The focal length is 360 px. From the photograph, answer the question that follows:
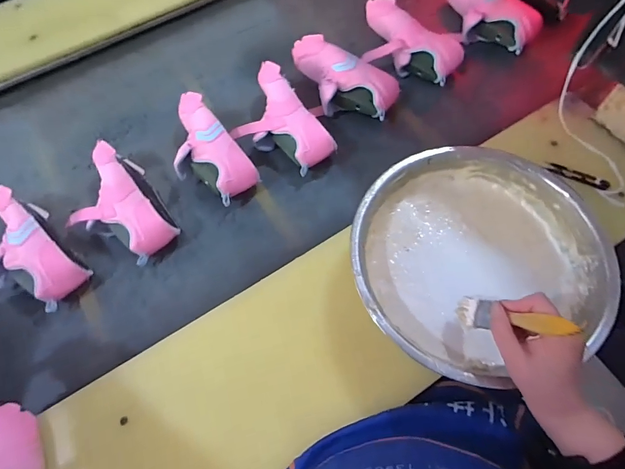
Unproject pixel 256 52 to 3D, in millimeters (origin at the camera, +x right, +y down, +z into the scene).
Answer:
(-140, -459, 923)

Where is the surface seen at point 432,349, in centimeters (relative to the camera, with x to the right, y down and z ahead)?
(16.1, 15.3, 48.1)

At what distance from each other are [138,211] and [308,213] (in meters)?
0.30

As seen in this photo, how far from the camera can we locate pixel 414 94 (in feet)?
2.77

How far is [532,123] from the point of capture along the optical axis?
0.69 m

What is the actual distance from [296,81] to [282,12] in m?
0.22

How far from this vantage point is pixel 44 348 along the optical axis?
0.62 metres

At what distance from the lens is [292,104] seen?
70.6 cm

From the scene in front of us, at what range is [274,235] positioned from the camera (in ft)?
2.20

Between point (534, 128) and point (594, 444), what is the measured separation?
0.56 meters

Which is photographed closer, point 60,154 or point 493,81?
point 60,154

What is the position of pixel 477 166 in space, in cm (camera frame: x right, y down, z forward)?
(25.7, -10.6, 56.1)

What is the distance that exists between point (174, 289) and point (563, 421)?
0.56m

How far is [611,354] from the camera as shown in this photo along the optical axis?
36.12 inches

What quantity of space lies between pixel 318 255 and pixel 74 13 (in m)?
0.94

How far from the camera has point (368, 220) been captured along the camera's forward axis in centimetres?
54.1

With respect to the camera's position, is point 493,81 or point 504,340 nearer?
point 504,340

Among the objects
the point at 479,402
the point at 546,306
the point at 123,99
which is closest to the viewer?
the point at 546,306

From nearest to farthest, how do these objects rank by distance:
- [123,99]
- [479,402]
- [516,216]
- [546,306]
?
[546,306]
[479,402]
[516,216]
[123,99]

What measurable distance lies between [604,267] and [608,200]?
0.21 metres

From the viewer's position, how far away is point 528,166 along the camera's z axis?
0.54 m

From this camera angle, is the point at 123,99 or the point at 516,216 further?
the point at 123,99

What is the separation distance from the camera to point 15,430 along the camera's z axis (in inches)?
19.75
